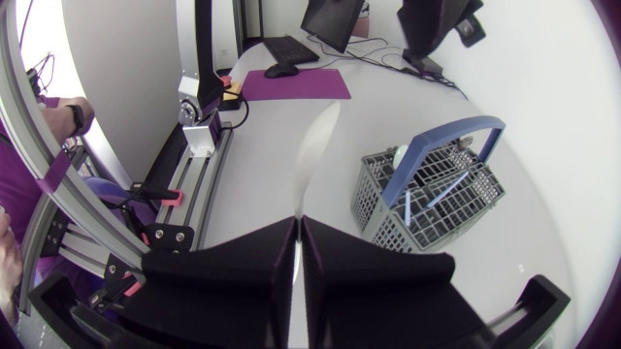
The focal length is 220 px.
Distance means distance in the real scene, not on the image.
Prompt: What's the spatial distance between the point at (122, 220) and the point at (114, 155)?
Response: Around 109.6 centimeters

Prompt: How far does the camera sit from the point at (394, 38)?
Response: Around 135.8 centimeters

Prompt: What's the distance from my viewpoint to the point at (149, 154)?
Response: Around 135.6 centimeters

Prompt: Where along the depth axis is the point at (279, 85), counting from the camera?
Response: Around 69.4 centimeters

Prompt: In this picture, how far from the camera is the point at (122, 220)?
Response: Around 24.5 centimeters

Prompt: In three-dimensional space, how far apart are the point at (149, 26) and the point at (279, 85)?
Response: Around 133.1 centimeters

